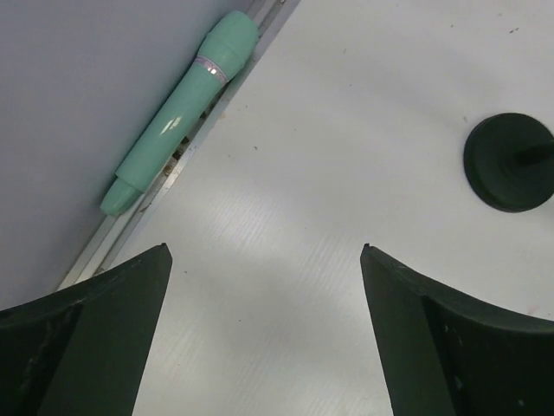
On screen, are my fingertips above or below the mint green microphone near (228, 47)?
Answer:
below
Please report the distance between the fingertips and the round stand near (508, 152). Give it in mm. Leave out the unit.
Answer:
336
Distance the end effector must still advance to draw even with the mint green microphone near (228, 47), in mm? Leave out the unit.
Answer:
248
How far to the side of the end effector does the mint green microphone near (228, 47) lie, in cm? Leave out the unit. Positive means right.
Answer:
-4.3
